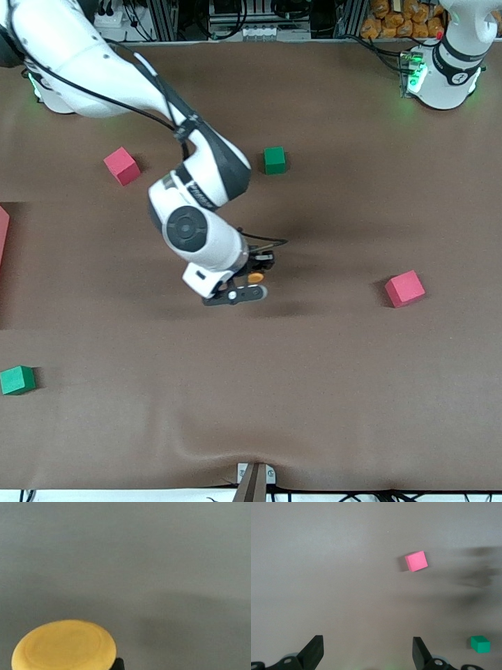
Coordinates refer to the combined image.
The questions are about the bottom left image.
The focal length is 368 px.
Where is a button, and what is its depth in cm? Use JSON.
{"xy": [64, 657], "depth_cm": 13.1}
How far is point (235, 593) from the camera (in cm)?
20.3
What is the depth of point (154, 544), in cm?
21.0
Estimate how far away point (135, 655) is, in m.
0.227
